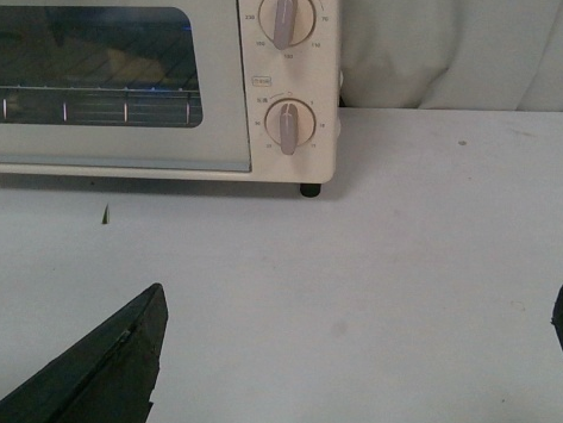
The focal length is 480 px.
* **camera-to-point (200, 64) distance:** 328 millimetres.
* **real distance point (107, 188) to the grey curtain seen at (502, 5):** 429 millimetres.
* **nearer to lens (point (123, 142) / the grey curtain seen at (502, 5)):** Point (123, 142).
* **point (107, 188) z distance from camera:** 430 millimetres.
